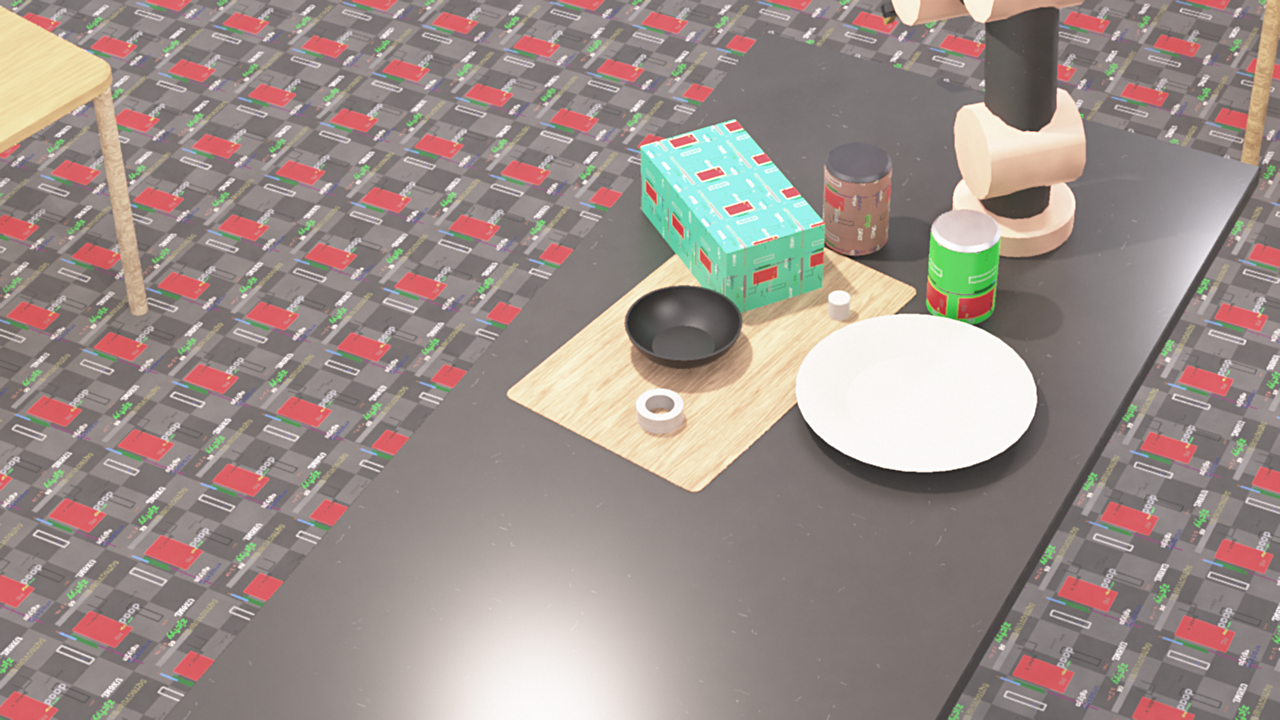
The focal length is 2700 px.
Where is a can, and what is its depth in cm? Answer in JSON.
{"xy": [963, 266], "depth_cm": 288.0}
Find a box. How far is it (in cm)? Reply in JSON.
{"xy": [732, 216], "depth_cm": 294.2}
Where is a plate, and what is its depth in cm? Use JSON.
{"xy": [916, 392], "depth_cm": 284.7}
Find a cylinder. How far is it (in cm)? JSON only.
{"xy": [839, 305], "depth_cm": 293.1}
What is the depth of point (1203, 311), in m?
4.285
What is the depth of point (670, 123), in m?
4.698
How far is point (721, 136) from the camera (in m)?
3.056
